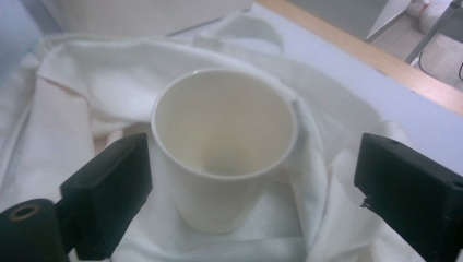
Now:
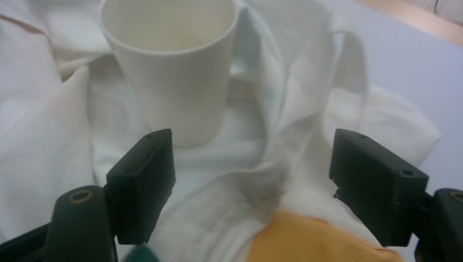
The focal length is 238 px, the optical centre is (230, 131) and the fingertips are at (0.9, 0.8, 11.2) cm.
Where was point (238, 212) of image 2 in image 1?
out of view
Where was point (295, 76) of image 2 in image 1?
[339, 178]
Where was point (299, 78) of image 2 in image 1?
[343, 180]
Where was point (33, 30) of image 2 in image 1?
[74, 93]
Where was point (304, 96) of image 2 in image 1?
[348, 202]
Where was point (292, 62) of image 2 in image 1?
[335, 156]
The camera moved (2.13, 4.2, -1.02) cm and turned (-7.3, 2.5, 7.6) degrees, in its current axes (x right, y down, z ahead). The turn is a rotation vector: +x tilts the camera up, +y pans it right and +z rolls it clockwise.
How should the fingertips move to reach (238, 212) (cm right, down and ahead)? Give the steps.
Same point in image 1: out of view, so can't triangulate
Depth ≈ 16.1 cm
Right of the camera = (x − centre x) × depth ÷ focal length = (238 − 230) × 16.1 ÷ 238 = 0.5 cm
Down from the camera = (y − centre y) × depth ÷ focal length = (212 − 131) × 16.1 ÷ 238 = 5.5 cm
Offset = (right, down, depth) − fingertips = (0.5, 5.5, 16.1) − (0.9, 0.8, 11.2) = (-0.4, 4.7, 4.9) cm
Would closing now pinch that exact spot? no
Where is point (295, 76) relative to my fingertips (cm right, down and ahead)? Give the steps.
Same point in image 1: (339, 178)
Lens distortion: small
Corrected for the turn = (339, 178) rotated by (7.3, -2.5, -7.6) degrees = (328, 133)
Disparity in y = 133 − 76 = 57 px
Pixels from centre = 133 − 131 = 2 px
Depth = (focal length × move down − pixels from centre × move ahead) ÷ disparity = (238 × 4.2 − 2 × (-1.02)) ÷ 57 = (999.6 − (-2.04)) ÷ 57 = 1001.64 ÷ 57 = 17.6 cm
Right of the camera = (x − centre x) × depth ÷ focal length = (295 − 230) × 17.6 ÷ 238 = 4.8 cm
Down from the camera = (y − centre y) × depth ÷ focal length = (76 − 131) × 17.6 ÷ 238 = -4.1 cm
Offset = (right, down, depth) − fingertips = (4.8, -4.1, 17.6) − (0.9, 0.8, 11.2) = (3.9, -4.9, 6.4) cm
Would closing now pinch that exact spot? no
